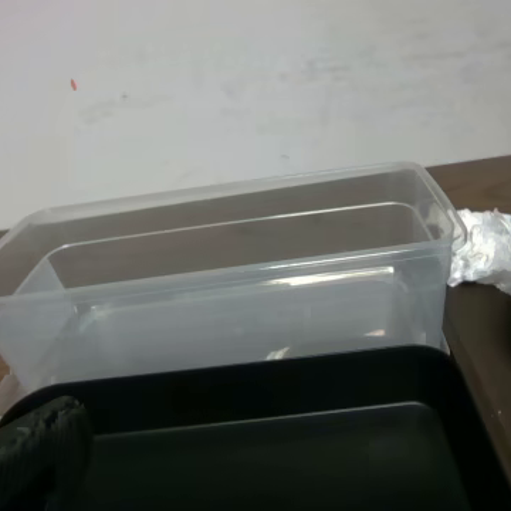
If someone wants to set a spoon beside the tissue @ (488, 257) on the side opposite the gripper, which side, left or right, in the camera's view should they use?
right
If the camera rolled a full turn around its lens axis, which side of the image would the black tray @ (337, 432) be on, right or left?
right
